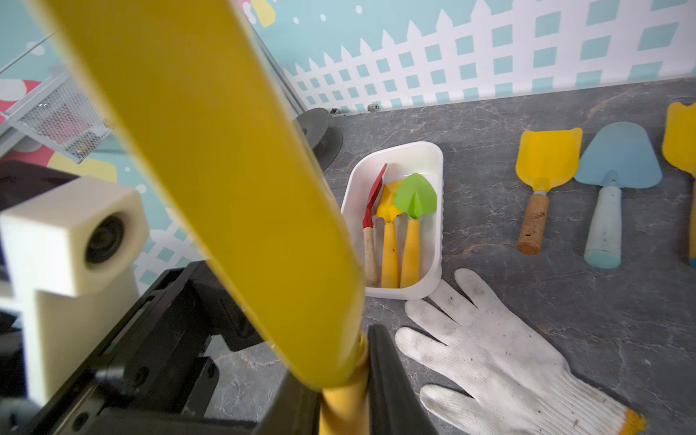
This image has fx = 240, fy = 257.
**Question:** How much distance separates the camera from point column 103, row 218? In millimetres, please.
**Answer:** 88

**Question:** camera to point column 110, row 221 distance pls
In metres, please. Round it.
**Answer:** 0.09

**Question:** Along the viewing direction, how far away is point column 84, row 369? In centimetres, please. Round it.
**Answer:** 11

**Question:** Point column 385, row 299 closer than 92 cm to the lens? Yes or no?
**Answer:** Yes.

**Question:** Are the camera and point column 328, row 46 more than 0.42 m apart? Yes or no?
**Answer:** Yes.

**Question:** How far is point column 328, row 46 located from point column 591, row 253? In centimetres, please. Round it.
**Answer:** 63

